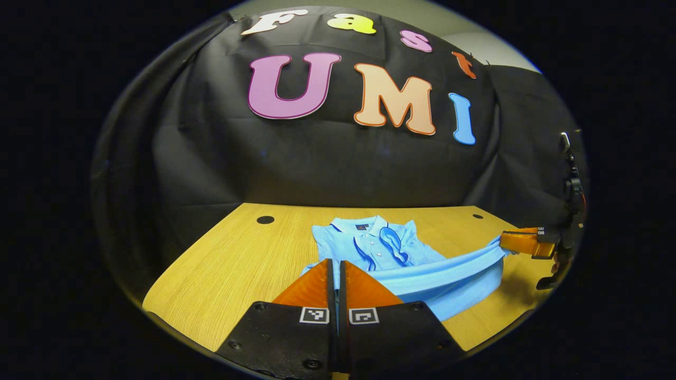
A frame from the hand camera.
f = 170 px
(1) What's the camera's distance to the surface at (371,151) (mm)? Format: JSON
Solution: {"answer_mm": 533}
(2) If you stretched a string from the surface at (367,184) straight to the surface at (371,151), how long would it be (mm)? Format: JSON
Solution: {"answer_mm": 129}
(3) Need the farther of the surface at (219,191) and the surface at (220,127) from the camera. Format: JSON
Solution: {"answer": "surface at (219,191)"}
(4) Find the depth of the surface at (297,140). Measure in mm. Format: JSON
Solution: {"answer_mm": 499}
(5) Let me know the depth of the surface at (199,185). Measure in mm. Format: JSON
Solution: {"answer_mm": 454}
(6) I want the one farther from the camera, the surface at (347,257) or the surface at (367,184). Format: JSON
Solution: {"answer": "surface at (367,184)"}
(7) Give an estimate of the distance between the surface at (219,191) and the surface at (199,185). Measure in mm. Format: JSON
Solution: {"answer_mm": 89}
